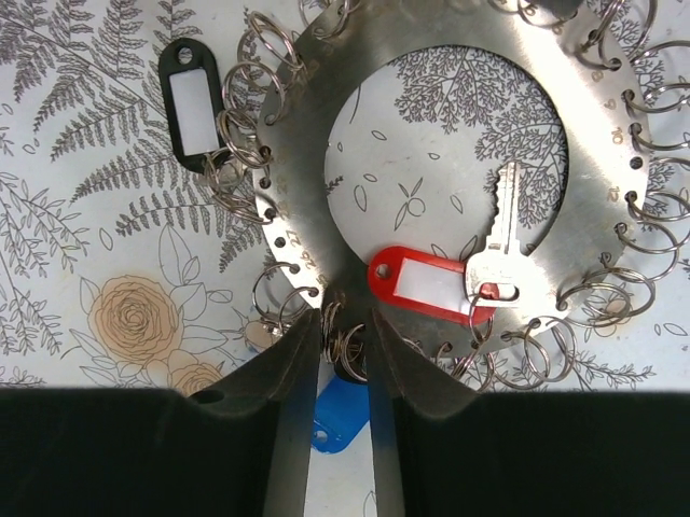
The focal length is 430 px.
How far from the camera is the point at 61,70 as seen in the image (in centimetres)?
16.1

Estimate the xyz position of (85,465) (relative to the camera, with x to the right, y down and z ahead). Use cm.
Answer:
(-1.9, 1.5, 3.0)

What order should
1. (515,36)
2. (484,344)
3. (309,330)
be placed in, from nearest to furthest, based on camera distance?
(309,330) < (515,36) < (484,344)

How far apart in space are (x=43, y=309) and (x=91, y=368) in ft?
0.107

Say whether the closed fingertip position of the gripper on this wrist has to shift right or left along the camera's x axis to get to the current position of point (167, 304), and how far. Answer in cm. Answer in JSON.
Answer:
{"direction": "left", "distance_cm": 7.3}

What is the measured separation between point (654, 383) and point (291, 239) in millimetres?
151

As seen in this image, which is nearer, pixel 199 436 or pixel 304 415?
pixel 199 436

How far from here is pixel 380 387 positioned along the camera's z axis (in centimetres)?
8.8

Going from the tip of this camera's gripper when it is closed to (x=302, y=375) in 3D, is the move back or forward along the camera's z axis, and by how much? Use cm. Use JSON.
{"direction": "back", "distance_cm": 5.8}

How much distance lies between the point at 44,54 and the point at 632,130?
21.7 centimetres

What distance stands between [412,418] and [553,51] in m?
0.146

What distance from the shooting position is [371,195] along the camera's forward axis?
6.26 inches

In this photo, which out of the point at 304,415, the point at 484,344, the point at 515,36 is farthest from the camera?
the point at 484,344

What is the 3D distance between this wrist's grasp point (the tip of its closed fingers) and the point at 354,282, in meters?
0.019

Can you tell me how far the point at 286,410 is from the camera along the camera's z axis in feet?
0.228

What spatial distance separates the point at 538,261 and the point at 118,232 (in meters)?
0.165

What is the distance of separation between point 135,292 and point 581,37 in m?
0.193

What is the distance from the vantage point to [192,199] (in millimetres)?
166

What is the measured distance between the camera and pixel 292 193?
160mm

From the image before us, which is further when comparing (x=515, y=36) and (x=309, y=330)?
(x=515, y=36)

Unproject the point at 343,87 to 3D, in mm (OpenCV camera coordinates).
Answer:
(-1, -63, 152)

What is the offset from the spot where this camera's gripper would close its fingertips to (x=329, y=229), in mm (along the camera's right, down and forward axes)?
(-5, -32, 13)

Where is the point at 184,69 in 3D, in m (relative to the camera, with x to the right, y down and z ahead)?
(-0.059, -0.072, 0.155)

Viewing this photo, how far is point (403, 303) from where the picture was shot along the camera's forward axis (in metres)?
0.160

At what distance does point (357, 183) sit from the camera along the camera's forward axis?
159 millimetres

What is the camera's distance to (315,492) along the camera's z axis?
0.611 ft

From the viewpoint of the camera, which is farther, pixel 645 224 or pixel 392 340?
pixel 645 224
